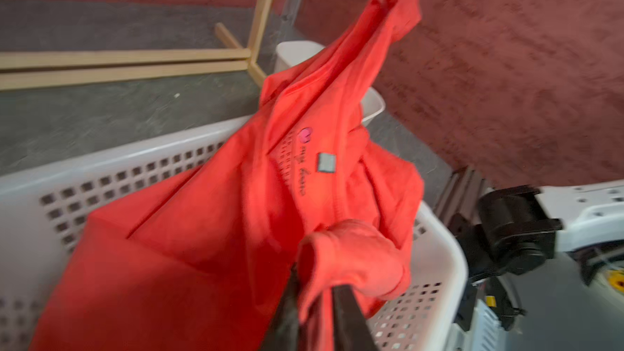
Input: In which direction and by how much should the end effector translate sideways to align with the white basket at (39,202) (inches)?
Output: Left 7.4 inches.
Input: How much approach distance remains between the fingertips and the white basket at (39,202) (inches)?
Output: 2.5 inches.
